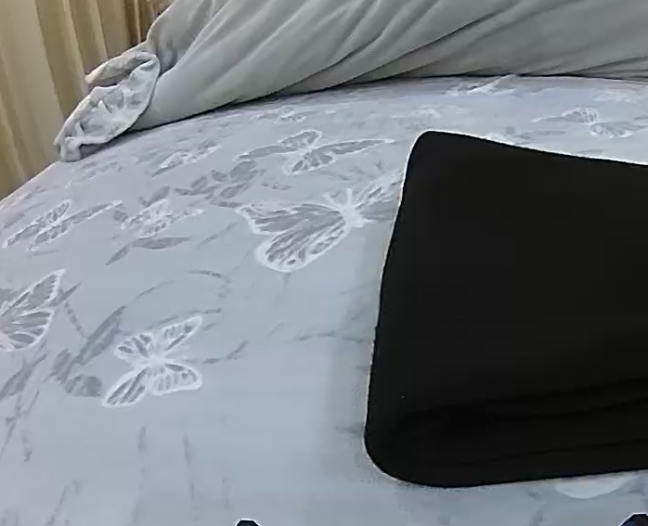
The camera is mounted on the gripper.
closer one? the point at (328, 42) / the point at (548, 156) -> I'd say the point at (548, 156).
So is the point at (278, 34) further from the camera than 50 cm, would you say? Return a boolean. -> true
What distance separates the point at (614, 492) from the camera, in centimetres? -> It's roughly 15.0 cm from the lens.
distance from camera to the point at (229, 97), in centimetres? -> Looks like 83.2 cm.
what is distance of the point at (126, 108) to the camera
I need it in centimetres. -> It's roughly 81.8 cm from the lens.
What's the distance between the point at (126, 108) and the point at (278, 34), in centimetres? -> Around 24.4 cm.
